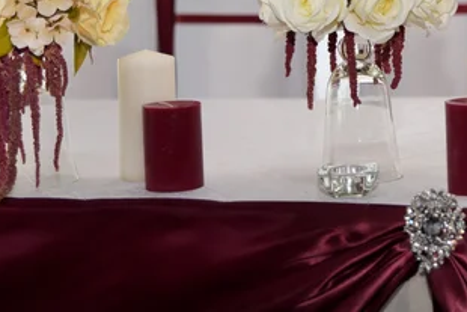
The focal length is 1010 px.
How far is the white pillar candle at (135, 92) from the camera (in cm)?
129.5
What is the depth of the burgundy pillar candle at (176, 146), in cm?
119.5
